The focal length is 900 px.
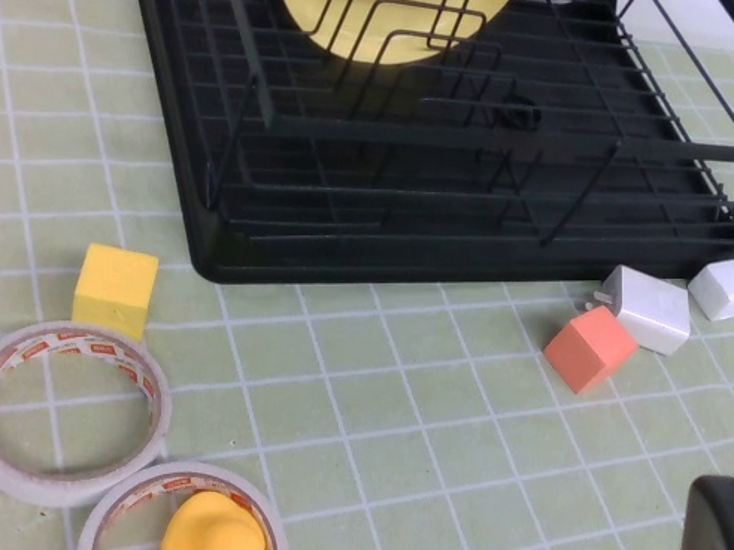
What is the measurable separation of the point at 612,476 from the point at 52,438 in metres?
0.317

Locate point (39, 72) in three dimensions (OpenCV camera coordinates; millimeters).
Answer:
(-208, -129, 596)

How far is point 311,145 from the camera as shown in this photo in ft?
1.998

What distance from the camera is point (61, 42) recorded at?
62.0cm

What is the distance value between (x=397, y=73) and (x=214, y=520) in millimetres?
397

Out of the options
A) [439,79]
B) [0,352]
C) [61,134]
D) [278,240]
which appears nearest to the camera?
[0,352]

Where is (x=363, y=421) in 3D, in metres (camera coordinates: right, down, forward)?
(-0.002, 0.082, 0.503)

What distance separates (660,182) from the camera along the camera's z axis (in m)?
0.725

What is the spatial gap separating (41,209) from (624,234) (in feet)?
1.269

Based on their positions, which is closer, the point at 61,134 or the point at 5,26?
the point at 61,134

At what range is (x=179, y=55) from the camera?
60.6 cm

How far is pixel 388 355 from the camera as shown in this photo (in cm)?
53.9

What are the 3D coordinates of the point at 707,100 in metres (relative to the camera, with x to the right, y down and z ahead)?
(0.328, -0.168, 0.867)

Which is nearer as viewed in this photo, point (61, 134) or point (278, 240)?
point (278, 240)

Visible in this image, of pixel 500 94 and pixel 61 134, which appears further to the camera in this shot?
pixel 500 94

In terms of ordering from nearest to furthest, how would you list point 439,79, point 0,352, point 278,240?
point 0,352
point 278,240
point 439,79

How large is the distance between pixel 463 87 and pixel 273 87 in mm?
166

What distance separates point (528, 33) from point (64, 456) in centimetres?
55.2

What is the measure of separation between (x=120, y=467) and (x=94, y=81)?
29.1 cm

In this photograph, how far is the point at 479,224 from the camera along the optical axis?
599 millimetres

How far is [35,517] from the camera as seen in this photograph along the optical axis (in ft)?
1.359

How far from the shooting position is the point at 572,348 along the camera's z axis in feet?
1.836

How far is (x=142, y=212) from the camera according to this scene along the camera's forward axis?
1.799 ft
